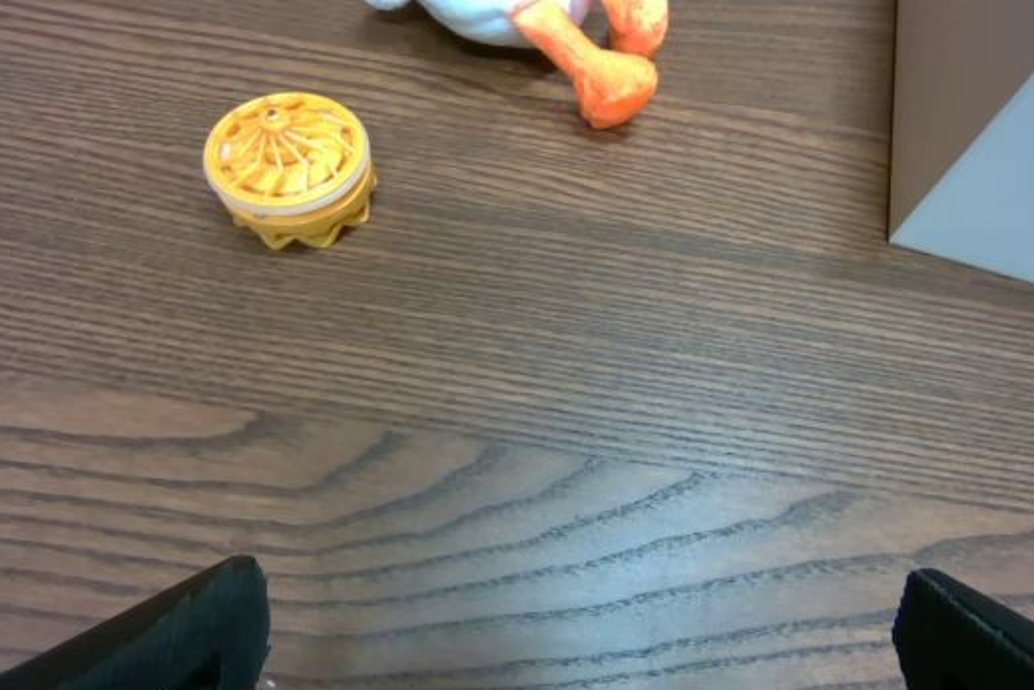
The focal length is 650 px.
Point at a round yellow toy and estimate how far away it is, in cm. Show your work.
Position in the image: (289, 170)
Edge pixels: (206, 174), (371, 167)
Size in pixels = √((371 - 206)² + (174 - 167)²) = 165 px
Real size ≈ 5.0 cm
Distance = focal length · real size / size in pixels = 650 · 5.0 / 165 = 19.7 cm
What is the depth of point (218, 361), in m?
0.198
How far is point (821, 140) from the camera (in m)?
0.272
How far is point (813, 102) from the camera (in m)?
0.282
